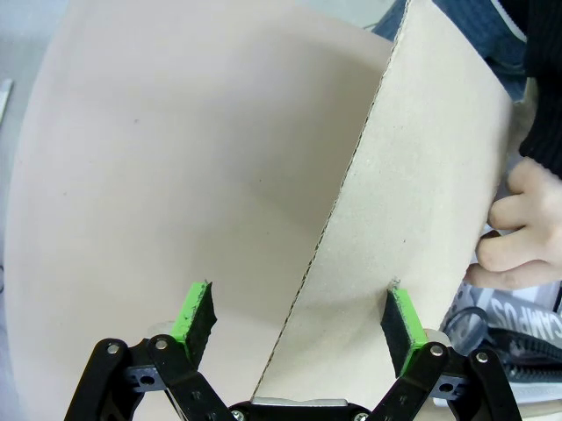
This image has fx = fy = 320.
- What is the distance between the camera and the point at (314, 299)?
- 12.4 cm
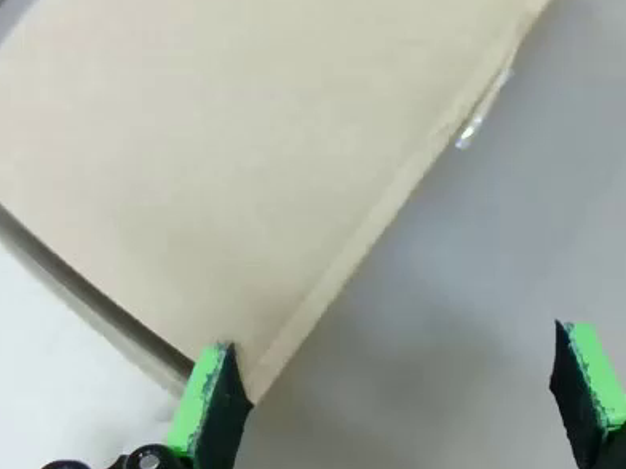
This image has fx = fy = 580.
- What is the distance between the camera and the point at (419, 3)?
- 15.5 cm
